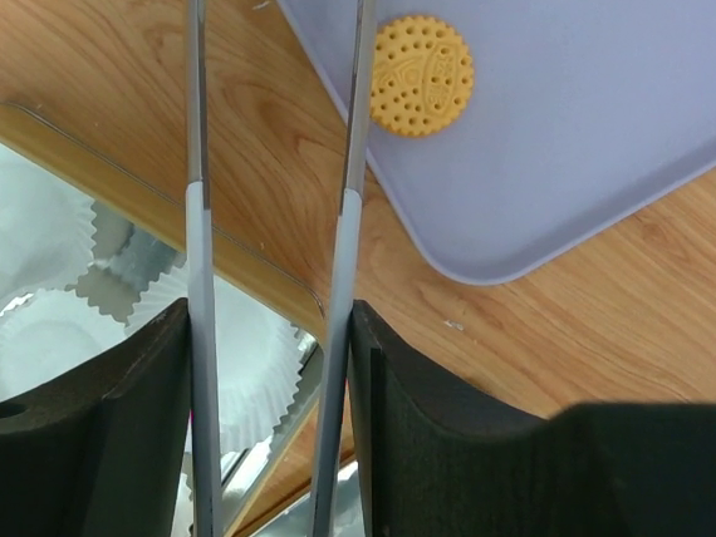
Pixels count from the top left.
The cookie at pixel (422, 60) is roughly 4.2 cm across.
